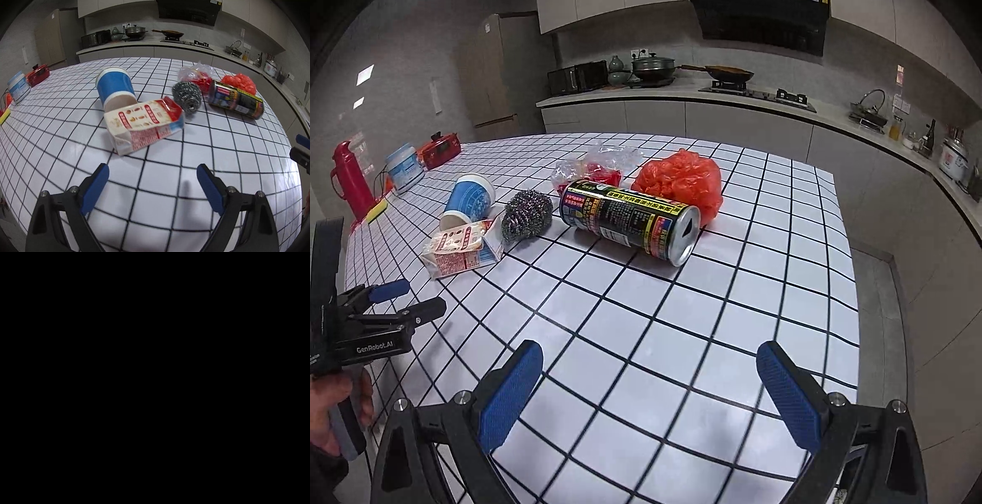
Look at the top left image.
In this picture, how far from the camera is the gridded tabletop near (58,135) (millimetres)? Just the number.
169
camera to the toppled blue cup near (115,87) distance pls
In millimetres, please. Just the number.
162
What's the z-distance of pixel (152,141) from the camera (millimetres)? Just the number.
158
